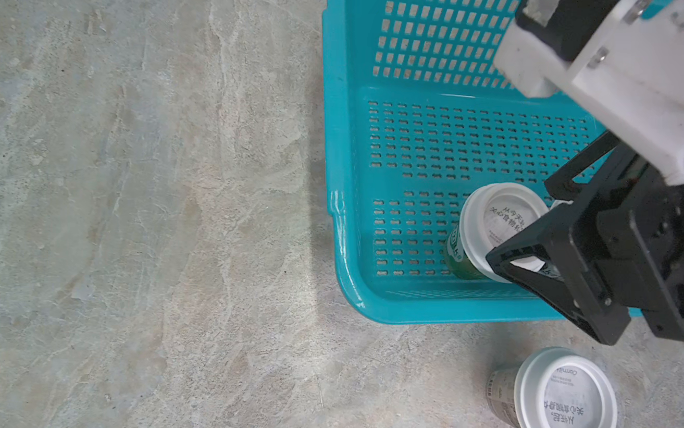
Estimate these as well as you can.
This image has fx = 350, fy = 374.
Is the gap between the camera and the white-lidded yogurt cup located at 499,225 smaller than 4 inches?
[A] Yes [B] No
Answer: B
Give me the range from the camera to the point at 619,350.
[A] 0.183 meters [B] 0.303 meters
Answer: B
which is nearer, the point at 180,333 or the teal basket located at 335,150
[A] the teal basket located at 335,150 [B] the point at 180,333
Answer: A
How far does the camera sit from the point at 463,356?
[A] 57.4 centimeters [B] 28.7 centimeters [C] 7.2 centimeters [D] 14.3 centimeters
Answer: B
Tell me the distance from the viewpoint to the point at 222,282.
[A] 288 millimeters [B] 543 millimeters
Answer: A
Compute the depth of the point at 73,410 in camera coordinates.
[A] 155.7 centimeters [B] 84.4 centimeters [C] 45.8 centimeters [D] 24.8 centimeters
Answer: D
